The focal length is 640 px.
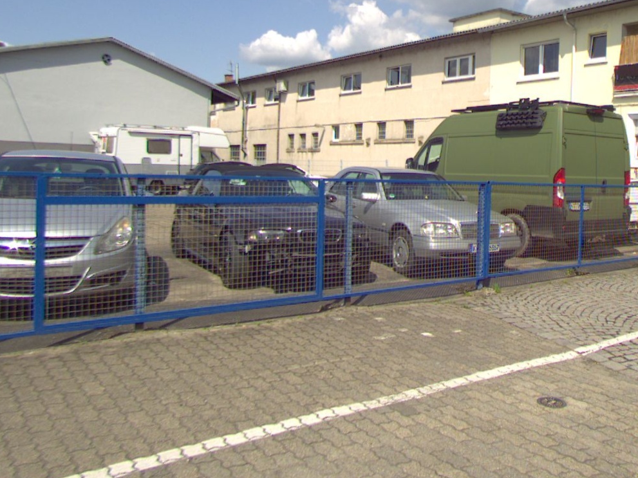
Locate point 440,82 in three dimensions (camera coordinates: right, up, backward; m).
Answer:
(5.46, 6.85, -28.10)

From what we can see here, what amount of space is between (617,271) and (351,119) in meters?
26.1

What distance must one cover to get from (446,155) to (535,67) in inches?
574

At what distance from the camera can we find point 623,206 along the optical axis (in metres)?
10.5

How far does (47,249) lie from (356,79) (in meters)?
35.6

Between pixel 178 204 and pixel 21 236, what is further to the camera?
pixel 178 204

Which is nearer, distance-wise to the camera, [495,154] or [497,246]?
[497,246]

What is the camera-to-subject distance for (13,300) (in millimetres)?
5807

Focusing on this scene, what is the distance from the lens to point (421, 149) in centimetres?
1271

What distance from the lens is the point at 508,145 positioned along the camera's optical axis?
1055cm

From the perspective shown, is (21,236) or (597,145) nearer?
(21,236)

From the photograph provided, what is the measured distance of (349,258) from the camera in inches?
282

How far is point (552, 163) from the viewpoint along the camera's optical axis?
9.71 meters

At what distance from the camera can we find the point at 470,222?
8.38 metres

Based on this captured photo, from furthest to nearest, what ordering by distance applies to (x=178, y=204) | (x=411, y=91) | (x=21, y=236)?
1. (x=411, y=91)
2. (x=178, y=204)
3. (x=21, y=236)

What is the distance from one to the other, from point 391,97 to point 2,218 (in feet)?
90.3

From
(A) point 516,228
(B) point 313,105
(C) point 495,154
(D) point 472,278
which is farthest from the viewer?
(B) point 313,105

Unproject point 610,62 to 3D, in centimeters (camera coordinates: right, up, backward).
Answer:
(1007, 583, -2056)

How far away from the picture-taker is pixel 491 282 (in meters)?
7.96

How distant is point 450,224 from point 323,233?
5.86 feet

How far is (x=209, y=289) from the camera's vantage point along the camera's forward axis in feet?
24.4

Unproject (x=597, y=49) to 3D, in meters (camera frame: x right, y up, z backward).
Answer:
(9.88, 6.47, -21.16)

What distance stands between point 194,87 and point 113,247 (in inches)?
1198
